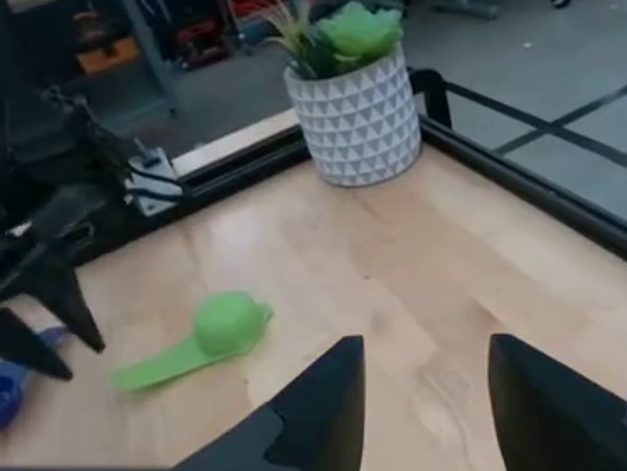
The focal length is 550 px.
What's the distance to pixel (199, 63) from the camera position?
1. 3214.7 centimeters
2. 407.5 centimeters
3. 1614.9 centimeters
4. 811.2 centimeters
2. 407.5 centimeters
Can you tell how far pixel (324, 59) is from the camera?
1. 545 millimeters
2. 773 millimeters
1. 545 millimeters
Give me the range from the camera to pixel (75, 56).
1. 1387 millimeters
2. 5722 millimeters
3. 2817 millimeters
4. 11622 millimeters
3. 2817 millimeters
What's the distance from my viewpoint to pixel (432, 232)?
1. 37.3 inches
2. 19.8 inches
2. 19.8 inches
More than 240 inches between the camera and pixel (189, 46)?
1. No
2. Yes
1. No
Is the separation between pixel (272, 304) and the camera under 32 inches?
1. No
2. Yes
2. Yes
